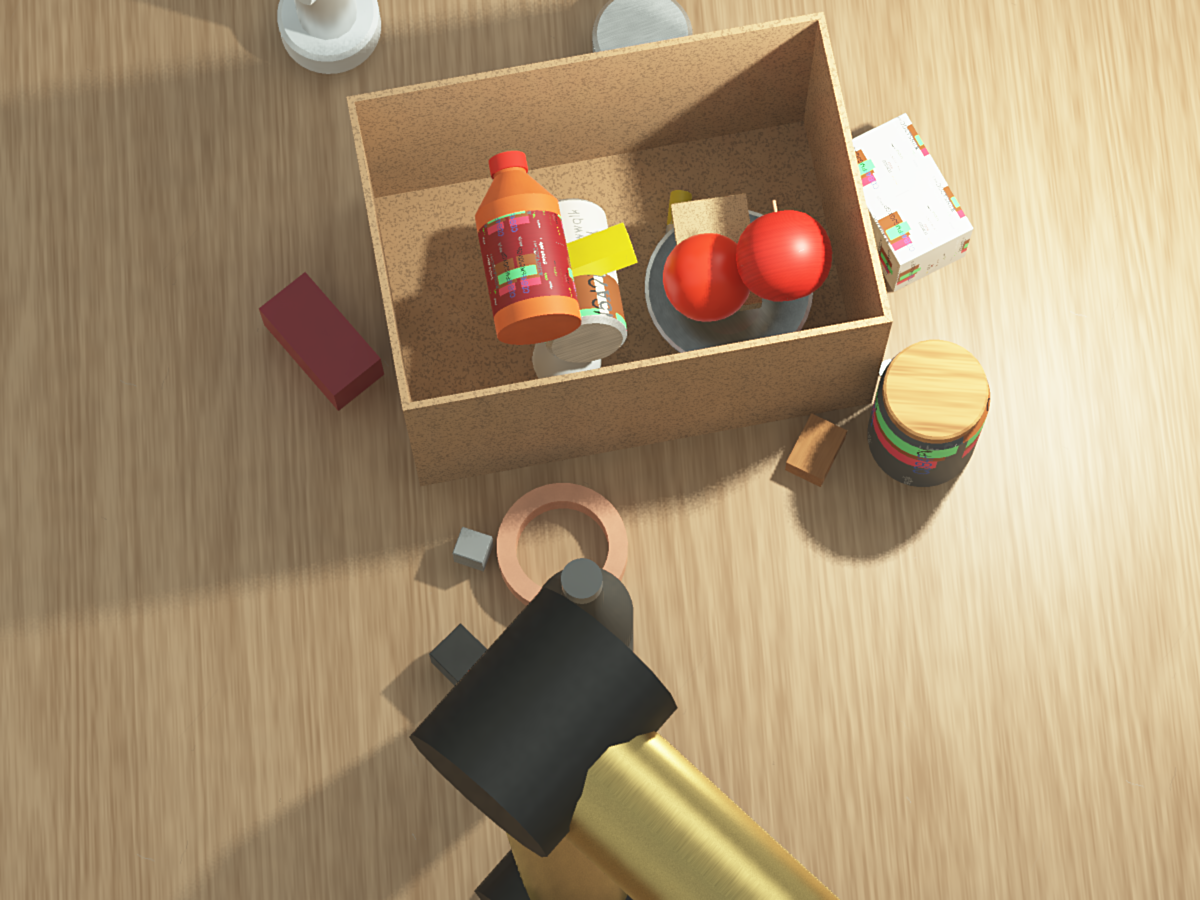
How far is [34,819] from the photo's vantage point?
262.3cm

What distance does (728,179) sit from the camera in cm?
276.4

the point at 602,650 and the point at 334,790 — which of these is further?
the point at 334,790

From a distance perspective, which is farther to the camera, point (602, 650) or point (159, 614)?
point (159, 614)

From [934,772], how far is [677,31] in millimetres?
660

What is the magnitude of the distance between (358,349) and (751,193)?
36.1 cm

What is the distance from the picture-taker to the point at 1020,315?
8.966ft

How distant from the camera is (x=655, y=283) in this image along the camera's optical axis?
270.5 centimetres

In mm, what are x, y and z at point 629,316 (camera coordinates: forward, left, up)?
(2732, -25, 111)

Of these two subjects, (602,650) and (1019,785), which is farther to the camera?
(1019,785)

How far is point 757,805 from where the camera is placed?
8.603 ft

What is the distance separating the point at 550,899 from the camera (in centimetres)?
230.1

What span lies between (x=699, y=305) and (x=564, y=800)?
2.611 ft

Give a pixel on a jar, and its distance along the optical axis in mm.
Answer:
(928, 413), 2568 mm

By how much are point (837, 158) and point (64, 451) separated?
2.234ft

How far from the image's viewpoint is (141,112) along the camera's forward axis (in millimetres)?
2788

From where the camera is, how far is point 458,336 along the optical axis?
8.950 ft

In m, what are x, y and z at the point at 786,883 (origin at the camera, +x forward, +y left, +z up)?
(1.904, -0.108, -0.252)
